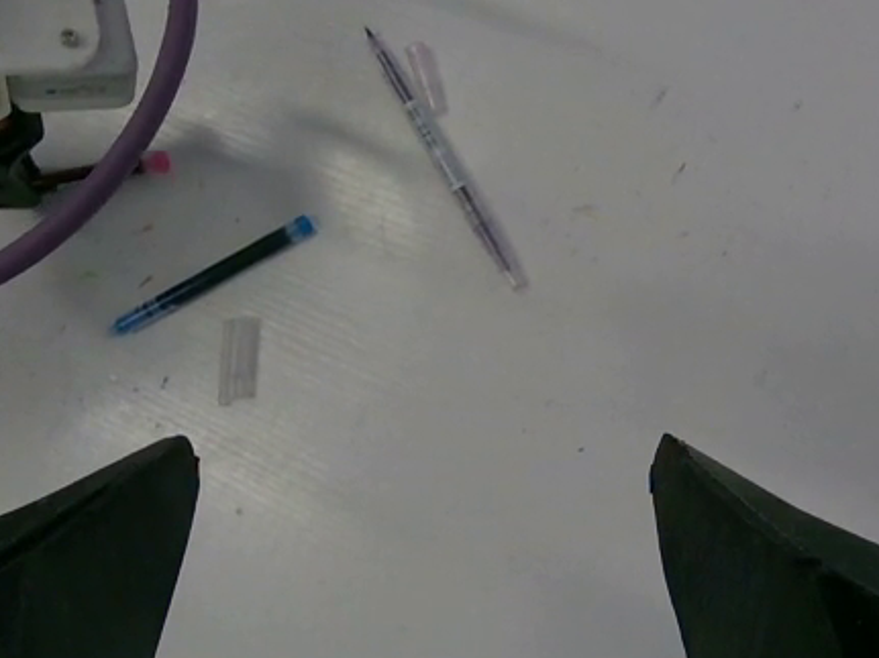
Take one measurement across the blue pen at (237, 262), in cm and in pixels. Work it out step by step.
Real size ≈ 11.6 cm
Opposite edges: (113, 330), (313, 221)
Size in pixels = sqrt((313 - 113)^2 + (330 - 221)^2) = 228 px
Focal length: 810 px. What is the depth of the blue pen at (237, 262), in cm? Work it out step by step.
Depth = focal length * real size / size in pixels = 810 * 11.6 / 228 = 41.2 cm
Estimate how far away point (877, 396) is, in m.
0.361
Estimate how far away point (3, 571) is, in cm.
8.8
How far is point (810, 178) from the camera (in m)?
0.365
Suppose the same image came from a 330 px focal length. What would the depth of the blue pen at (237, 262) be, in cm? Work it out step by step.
Depth = focal length * real size / size in pixels = 330 * 11.6 / 228 = 16.8 cm
